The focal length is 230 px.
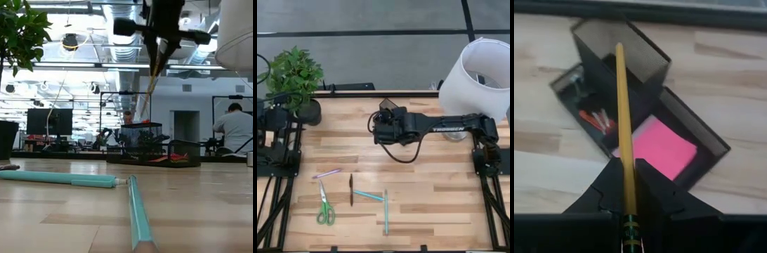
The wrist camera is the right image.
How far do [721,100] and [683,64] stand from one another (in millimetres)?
75

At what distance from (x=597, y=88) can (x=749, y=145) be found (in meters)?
0.21

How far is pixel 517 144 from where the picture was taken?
29.1 cm

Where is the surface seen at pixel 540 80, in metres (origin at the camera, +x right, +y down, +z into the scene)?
(-0.148, -0.068, 0.321)

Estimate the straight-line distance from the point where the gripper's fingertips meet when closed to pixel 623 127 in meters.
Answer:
0.03

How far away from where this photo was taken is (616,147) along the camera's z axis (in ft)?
0.95

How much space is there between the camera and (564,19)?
356mm

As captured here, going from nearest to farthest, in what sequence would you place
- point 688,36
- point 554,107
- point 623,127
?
point 623,127
point 554,107
point 688,36

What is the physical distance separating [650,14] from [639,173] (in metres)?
0.33

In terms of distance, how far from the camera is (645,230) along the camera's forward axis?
8.0 centimetres

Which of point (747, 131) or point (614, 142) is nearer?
point (614, 142)

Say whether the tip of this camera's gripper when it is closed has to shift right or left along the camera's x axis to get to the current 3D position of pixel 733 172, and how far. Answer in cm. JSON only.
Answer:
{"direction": "right", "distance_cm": 12.1}

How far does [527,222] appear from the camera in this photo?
33 mm

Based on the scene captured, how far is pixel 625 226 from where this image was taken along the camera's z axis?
83mm

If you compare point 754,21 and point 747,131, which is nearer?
point 747,131

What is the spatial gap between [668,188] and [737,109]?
28.9cm

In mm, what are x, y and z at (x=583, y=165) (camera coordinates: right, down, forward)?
(-75, 51, 292)

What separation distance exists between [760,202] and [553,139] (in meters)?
0.27

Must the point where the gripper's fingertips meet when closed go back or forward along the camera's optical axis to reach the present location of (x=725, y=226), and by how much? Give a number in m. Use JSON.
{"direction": "back", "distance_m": 0.071}

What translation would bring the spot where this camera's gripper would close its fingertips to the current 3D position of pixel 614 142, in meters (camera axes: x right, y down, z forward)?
(-0.028, 0.001, 0.180)

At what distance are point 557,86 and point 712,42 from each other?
240 millimetres

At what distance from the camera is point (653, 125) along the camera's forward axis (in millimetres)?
307

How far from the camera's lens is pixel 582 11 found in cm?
34.9

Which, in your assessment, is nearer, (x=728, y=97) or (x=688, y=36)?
(x=728, y=97)

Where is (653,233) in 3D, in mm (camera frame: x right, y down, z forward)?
(4, 33, 72)

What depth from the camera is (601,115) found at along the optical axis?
296 millimetres

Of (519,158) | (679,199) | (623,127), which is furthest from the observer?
(519,158)
